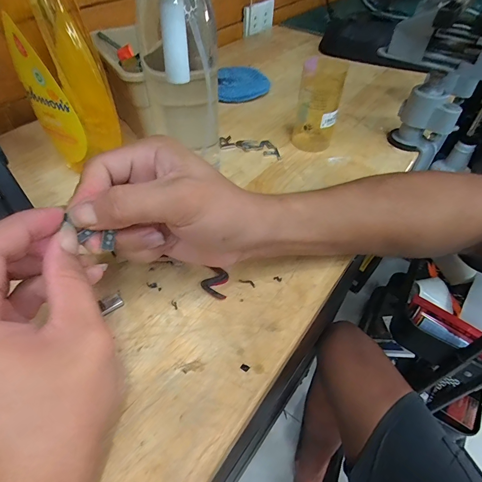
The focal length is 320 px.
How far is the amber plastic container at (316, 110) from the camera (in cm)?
39.5
